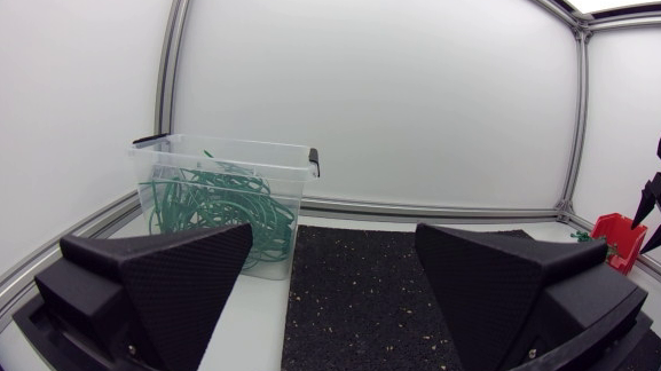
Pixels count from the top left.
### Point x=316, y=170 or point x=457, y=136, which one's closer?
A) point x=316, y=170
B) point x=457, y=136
A

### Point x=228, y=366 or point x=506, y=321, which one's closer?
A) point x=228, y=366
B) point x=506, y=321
B

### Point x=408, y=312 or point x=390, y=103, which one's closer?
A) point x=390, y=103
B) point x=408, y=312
B

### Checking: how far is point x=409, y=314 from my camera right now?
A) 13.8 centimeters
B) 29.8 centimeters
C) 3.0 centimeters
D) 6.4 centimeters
B

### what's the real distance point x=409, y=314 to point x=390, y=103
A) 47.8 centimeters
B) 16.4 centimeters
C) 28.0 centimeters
A

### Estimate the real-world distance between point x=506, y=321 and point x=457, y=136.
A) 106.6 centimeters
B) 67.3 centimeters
B

